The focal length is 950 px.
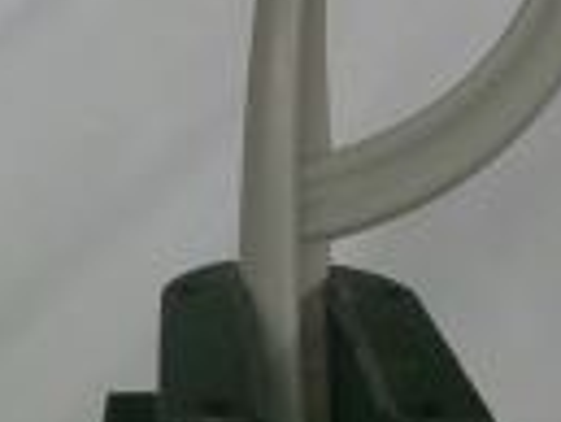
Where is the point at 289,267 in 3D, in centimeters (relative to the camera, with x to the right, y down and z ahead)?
(0.1, 0.5, 9.0)

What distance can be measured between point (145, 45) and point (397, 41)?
92mm

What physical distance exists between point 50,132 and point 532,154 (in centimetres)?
16.5

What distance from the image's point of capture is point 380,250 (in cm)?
30.4

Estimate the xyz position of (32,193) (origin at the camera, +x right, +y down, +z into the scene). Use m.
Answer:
(-0.083, -0.006, 0.310)

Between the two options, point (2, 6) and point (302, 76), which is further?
point (2, 6)

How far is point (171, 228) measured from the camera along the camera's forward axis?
0.306 metres

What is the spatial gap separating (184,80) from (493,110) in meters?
0.247

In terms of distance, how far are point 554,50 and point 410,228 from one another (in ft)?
0.661

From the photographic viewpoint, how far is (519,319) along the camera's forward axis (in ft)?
0.964

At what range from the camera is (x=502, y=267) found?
0.304 meters

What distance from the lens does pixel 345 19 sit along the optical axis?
0.359 meters

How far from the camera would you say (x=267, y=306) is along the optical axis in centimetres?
9.1

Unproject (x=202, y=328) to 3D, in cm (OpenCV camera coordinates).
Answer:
(-0.8, 1.1, 8.9)

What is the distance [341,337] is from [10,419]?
0.202 m

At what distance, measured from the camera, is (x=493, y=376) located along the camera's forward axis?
28.3 centimetres

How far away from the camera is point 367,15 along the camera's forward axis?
36.1 centimetres

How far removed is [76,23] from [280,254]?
285mm

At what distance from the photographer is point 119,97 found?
1.098 ft
